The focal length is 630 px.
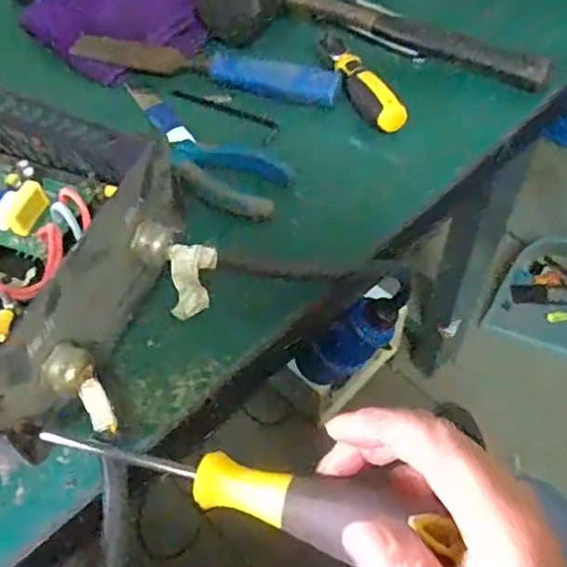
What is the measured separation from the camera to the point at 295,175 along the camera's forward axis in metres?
0.443

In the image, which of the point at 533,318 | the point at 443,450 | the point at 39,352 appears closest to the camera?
the point at 443,450

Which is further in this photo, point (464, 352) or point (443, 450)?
point (464, 352)

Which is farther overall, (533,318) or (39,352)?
(533,318)

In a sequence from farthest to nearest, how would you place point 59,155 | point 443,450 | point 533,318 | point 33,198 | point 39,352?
point 533,318 > point 59,155 > point 33,198 > point 39,352 > point 443,450

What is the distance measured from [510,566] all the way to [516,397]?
49.00 inches

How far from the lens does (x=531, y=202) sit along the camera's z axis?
1.739 meters

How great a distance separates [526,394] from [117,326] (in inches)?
47.38

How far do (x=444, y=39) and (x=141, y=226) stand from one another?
1.031 feet

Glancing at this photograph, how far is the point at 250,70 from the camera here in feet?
1.651

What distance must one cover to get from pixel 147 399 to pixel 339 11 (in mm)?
360

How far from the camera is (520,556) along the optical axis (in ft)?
0.684

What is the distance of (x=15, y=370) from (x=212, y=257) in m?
0.122

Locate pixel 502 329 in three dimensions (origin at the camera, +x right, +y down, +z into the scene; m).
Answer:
(0.471, 0.099, 1.358)

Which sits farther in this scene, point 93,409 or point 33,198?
point 33,198

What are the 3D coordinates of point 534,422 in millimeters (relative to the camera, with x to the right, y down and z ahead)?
(543, 301, 1362)

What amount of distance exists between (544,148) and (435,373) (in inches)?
30.06

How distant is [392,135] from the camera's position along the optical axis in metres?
0.475

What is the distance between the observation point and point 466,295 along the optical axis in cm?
134.2

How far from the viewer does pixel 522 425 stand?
136.8cm

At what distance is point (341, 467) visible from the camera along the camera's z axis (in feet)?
0.846

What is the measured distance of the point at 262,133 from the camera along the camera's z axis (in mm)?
479

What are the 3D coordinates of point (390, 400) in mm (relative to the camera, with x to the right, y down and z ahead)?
(209, 228, 1225)
